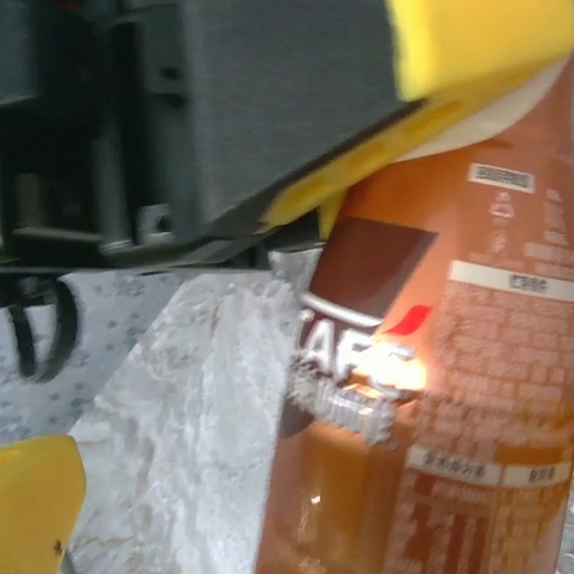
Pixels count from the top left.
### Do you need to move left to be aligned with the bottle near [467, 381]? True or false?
false

